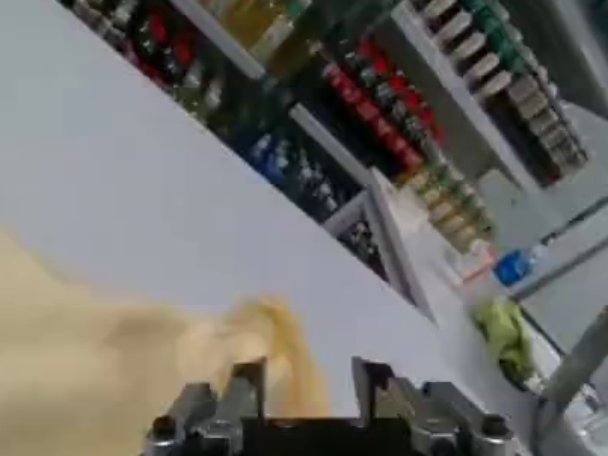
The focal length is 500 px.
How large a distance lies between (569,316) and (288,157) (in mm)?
1964

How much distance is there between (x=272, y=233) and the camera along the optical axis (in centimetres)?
53.7

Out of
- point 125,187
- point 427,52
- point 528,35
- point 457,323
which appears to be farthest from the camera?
point 528,35

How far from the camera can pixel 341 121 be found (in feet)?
4.734

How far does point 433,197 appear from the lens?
160.5 centimetres

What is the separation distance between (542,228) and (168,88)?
144.4 centimetres

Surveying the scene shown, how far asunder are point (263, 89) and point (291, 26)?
0.170 metres

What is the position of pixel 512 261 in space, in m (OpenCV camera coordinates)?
(0.457, 0.076, 1.111)

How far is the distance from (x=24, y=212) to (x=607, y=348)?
89.2cm

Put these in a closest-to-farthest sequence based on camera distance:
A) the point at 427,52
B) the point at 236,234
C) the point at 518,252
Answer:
the point at 236,234 → the point at 518,252 → the point at 427,52

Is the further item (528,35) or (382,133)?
(528,35)

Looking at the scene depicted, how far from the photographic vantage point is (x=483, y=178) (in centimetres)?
199.9

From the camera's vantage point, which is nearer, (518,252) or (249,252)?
(249,252)

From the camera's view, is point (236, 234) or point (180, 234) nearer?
point (180, 234)

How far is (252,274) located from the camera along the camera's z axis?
44.7 cm

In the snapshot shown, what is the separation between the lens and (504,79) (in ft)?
4.758

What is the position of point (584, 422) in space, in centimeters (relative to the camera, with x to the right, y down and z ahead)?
(63.8, 44.2, 113.3)

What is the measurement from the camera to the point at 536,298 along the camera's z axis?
2.726 metres

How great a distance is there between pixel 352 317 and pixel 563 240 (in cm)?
231.0

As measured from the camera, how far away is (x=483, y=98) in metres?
1.483

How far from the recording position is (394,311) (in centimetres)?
69.8

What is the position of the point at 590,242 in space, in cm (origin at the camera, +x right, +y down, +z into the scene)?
(142.6, 7.5, 252.8)

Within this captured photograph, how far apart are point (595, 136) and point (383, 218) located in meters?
1.327
